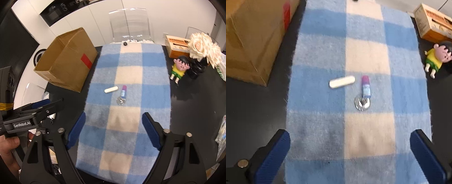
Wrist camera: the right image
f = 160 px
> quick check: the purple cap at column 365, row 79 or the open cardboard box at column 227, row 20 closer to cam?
open cardboard box
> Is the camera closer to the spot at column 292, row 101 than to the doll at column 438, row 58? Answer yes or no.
Yes.
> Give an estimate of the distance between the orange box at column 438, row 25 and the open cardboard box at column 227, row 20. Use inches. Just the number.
23.9
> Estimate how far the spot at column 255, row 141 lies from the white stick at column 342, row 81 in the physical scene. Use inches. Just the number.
9.3
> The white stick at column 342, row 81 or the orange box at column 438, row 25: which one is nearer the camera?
white stick
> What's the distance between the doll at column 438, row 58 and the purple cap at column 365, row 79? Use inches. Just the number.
10.6
